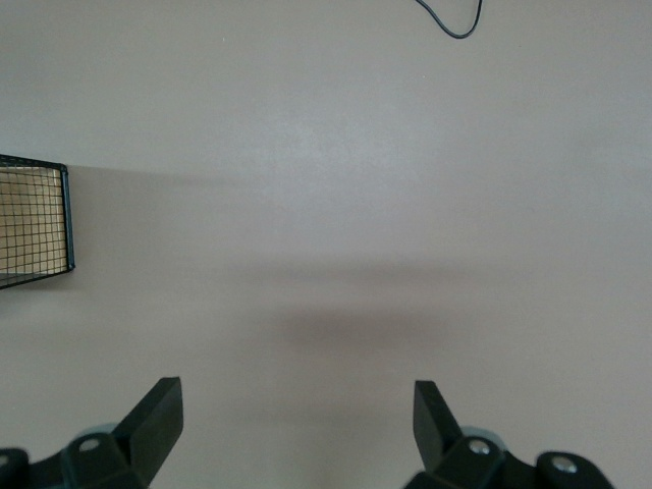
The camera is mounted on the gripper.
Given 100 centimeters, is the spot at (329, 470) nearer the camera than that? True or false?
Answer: True
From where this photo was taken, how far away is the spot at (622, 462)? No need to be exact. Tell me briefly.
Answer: 60 centimeters.
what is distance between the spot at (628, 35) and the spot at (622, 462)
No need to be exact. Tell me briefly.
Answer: Just about 63 centimeters.
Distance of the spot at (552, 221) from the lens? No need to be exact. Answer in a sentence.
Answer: It's 56 centimeters away.
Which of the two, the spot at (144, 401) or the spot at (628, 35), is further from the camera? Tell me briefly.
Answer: The spot at (628, 35).
